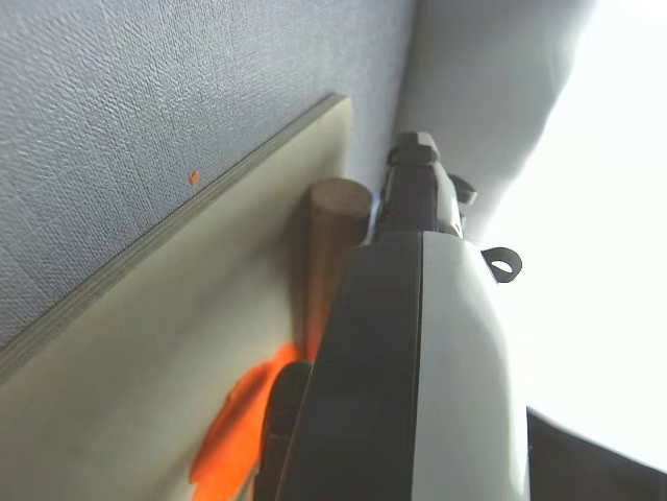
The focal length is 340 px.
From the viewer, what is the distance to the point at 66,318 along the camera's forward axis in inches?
2.61

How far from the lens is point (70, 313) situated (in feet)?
0.219

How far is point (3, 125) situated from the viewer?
4.9cm

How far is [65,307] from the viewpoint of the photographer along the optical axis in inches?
2.64
